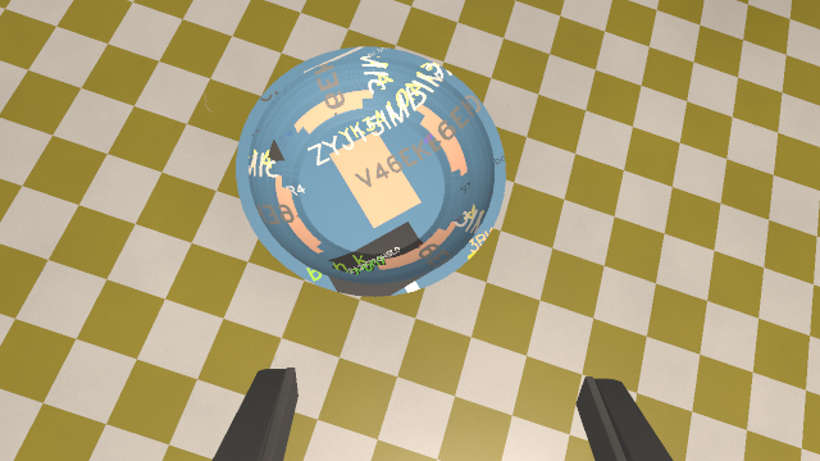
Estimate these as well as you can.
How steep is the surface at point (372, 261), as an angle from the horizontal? 47°.
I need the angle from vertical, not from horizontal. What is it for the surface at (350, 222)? 90°.
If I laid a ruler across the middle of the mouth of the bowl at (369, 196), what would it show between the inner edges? 8.1 centimetres.
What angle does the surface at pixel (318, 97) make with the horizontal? 52°.
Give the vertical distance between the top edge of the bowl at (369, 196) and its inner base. 1.9 centimetres.
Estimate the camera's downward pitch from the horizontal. 73°.
